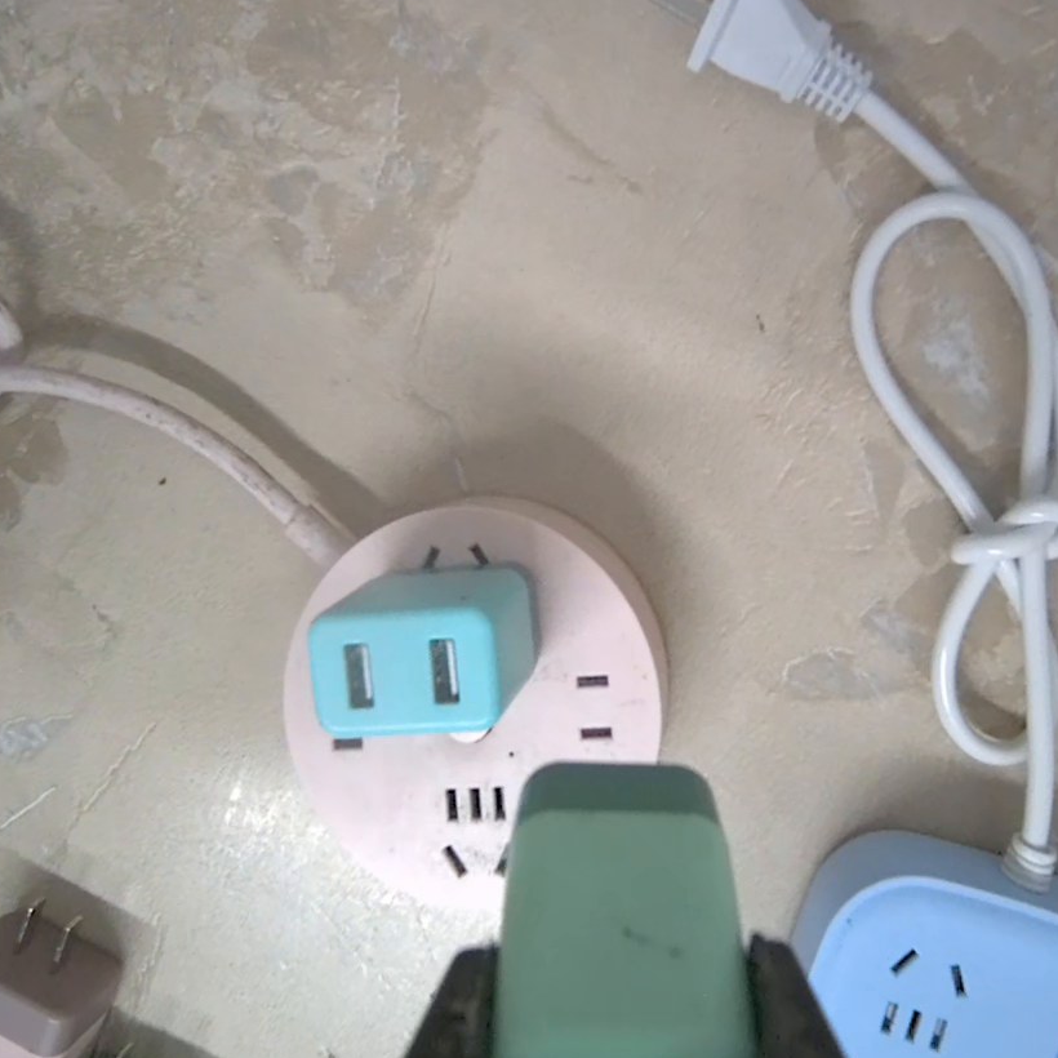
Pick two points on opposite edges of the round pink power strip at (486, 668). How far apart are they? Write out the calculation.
Actual span ≈ 10.2 cm
Opposite edges: (323, 819), (613, 553)
Apparent span = √((613 - 323)² + (819 - 553)²) = 394 px
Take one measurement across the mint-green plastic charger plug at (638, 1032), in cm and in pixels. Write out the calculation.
Actual span ≈ 2.3 cm
Opposite edges: (493, 1032), (754, 1032)
Apparent span = 754 - 493 = 261 px
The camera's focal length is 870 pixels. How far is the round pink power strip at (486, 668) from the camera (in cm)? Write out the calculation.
Depth = focal length × actual span / apparent span = 870 × 10.2 / 394 = 22.5 cm
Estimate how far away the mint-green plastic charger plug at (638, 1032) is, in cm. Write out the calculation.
Depth = focal length × actual span / apparent span = 870 × 2.3 / 261 = 7.7 cm
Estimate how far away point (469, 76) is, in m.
0.239
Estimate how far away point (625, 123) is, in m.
0.236
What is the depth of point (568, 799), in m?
0.097
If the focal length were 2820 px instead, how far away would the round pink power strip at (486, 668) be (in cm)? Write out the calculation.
Depth = focal length × actual span / apparent span = 2820 × 10.2 / 394 = 73.0 cm
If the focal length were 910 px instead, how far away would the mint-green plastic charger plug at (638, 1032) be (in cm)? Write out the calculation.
Depth = focal length × actual span / apparent span = 910 × 2.3 / 261 = 8.0 cm
